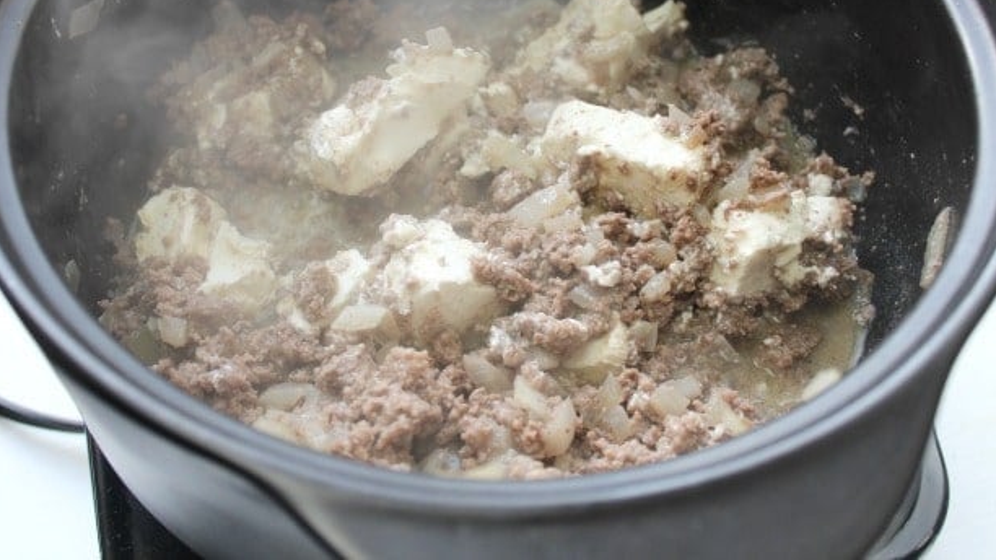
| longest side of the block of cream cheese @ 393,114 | 0.050 m |
